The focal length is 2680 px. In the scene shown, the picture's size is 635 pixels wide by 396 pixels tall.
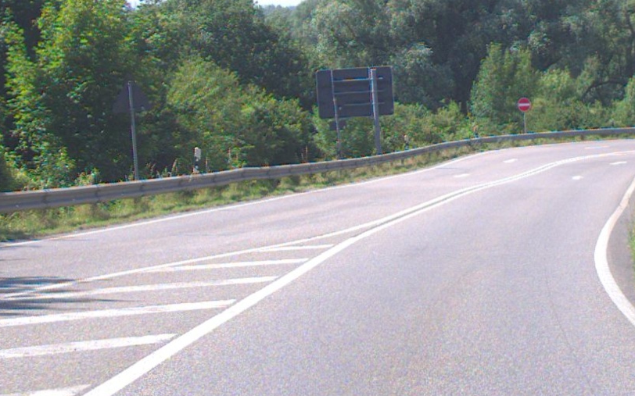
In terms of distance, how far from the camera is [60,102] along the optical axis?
69.1m

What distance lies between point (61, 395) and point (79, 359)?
2322mm

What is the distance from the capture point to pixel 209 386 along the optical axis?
50.8 ft

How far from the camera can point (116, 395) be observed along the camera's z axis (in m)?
14.9

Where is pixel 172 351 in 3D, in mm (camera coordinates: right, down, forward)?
(-972, 1021, 18044)

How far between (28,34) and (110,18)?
15.5 ft

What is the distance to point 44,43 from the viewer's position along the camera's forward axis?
2665 inches

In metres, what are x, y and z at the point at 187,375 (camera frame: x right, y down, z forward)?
(-0.79, 1.06, 16.19)

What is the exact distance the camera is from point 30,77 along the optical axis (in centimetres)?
7235

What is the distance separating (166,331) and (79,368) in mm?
3057

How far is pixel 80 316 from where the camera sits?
21.3m

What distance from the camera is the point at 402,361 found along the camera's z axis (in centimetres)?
1743

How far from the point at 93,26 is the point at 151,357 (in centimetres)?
5027

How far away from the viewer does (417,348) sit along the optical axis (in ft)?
60.3

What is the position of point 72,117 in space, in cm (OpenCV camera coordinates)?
(-620, -202, 6792)

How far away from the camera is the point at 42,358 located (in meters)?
17.2
